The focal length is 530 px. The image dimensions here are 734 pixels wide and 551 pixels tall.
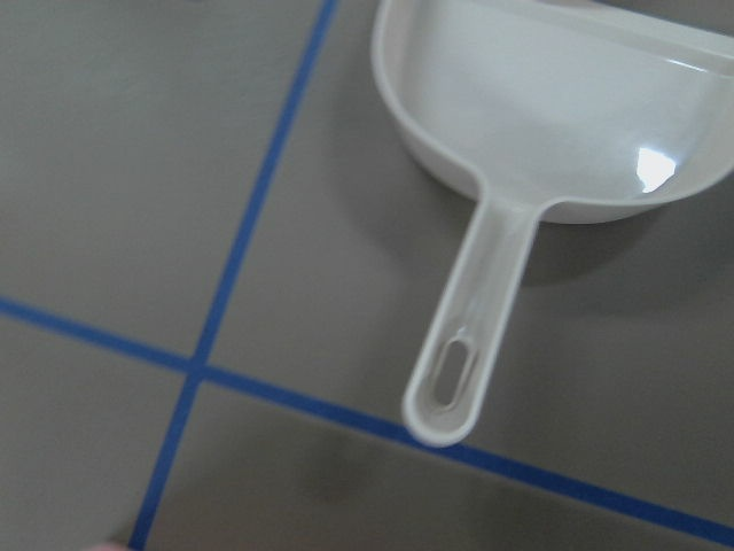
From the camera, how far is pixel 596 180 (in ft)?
1.056

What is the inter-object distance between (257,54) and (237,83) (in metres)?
0.024

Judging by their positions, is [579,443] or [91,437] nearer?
[579,443]

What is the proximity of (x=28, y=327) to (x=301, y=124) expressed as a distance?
0.218 m

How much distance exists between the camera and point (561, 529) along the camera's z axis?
29.1 centimetres

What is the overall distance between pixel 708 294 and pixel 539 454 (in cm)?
13.3

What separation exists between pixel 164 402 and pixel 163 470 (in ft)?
0.129

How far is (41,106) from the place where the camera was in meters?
0.370

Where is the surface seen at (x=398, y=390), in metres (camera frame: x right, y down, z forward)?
(0.018, 0.066, 0.312)

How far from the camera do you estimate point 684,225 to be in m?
0.313

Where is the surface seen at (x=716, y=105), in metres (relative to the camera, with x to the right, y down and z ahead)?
(0.212, -0.106, 0.323)

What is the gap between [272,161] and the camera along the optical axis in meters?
0.346

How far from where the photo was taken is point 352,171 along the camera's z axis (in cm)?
33.9

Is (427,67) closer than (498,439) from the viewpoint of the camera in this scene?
No

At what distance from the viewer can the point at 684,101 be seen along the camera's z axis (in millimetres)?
326

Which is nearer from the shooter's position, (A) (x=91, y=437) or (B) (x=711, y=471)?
(B) (x=711, y=471)

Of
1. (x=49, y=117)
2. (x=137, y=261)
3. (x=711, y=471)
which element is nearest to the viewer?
(x=711, y=471)

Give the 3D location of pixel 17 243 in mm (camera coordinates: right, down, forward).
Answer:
(-232, -23, 352)

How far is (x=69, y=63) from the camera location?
1.228 feet

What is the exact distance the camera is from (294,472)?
1.014ft

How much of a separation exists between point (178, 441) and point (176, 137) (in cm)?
19.5

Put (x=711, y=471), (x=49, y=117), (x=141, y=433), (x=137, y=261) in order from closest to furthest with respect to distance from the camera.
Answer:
(x=711, y=471), (x=141, y=433), (x=137, y=261), (x=49, y=117)

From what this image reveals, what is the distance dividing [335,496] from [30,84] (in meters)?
0.348
